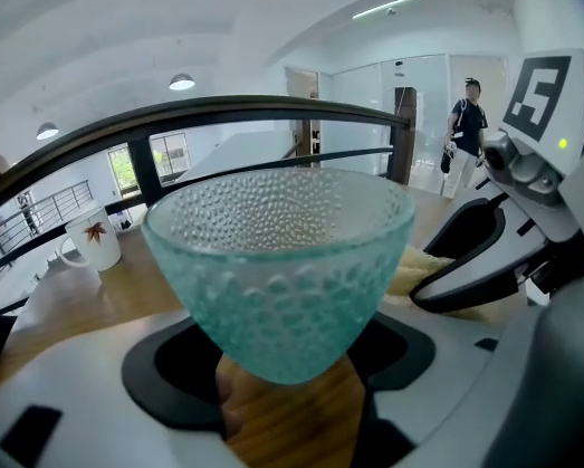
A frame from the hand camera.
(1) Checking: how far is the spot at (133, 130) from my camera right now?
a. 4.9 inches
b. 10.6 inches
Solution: b
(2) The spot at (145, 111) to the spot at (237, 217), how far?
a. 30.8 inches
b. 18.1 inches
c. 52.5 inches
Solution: b
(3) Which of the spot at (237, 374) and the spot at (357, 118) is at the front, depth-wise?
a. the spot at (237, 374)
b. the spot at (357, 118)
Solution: a
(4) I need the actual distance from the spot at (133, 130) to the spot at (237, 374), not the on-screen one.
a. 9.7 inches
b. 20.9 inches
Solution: b
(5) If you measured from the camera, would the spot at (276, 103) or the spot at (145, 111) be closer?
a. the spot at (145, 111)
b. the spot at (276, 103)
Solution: a
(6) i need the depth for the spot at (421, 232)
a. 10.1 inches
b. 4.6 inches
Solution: a
